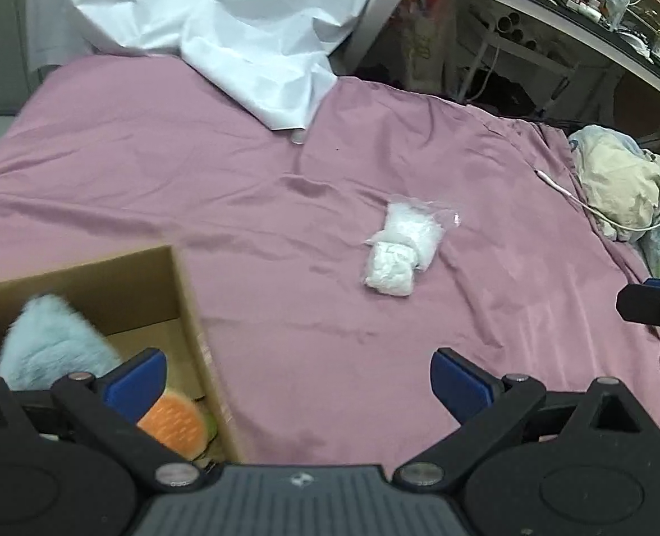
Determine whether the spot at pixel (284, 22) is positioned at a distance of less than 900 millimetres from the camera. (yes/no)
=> Yes
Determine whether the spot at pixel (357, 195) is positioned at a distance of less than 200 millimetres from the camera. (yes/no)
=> No
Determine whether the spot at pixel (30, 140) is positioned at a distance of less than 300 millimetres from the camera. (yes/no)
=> No
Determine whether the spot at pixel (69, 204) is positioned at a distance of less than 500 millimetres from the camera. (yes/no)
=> Yes
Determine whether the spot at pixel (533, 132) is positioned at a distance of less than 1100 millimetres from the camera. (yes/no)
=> Yes
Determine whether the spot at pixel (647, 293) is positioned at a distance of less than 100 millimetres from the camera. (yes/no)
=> No
